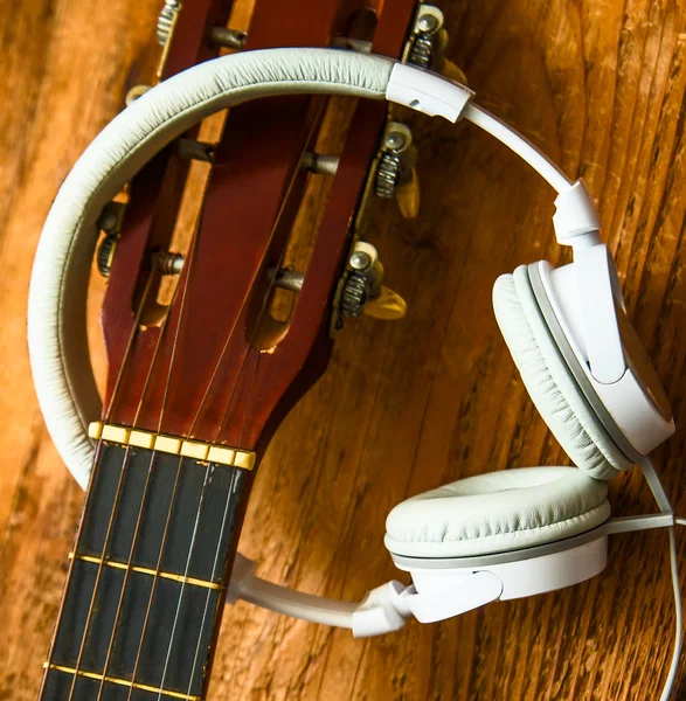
What's the depth of the fret wire at column 150, row 571 in this frame?
(A) 36.1 cm
(B) 17.3 cm
Answer:
(A)
Which is closer to where the photo was taken from, point column 423, row 464 or the headphone headband?
(A) the headphone headband
(B) point column 423, row 464
Answer:
(A)
Is the headphone ear cup at column 497, row 512 less than 50 cm out from the lens?
(A) Yes
(B) No
Answer:
(A)
From where this photo was taken, how far away is point column 25, row 254?
(A) 44.7 cm
(B) 30.9 cm
Answer:
(A)
The headphone headband at column 168, row 124 is how far from the headphone ear cup at column 497, row 512?
(A) 14.9 cm
(B) 24.8 cm
Answer:
(A)
